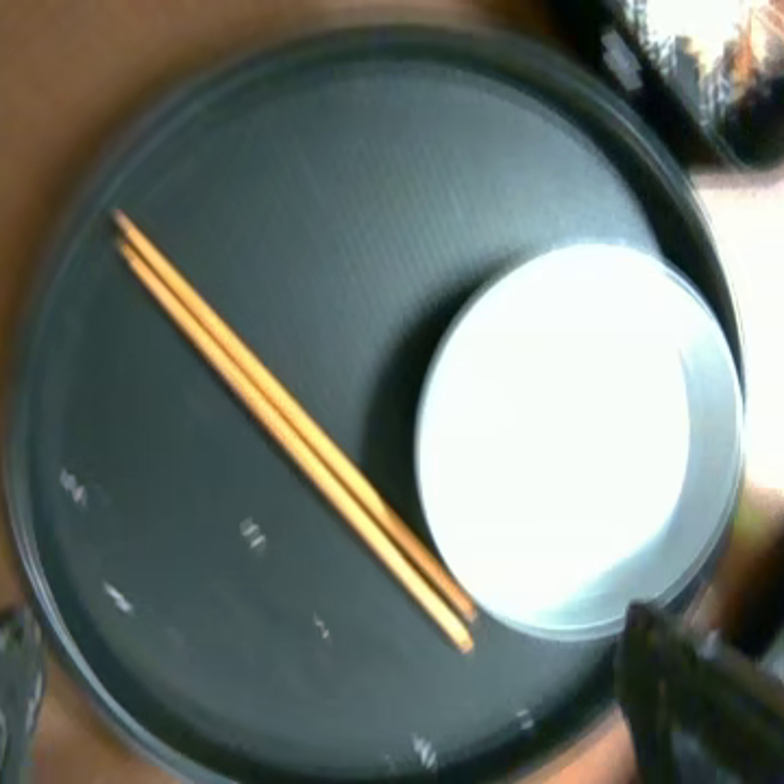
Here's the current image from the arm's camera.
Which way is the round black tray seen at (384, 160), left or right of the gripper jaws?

Right, judging by the image.

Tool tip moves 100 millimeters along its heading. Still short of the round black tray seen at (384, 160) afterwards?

Yes

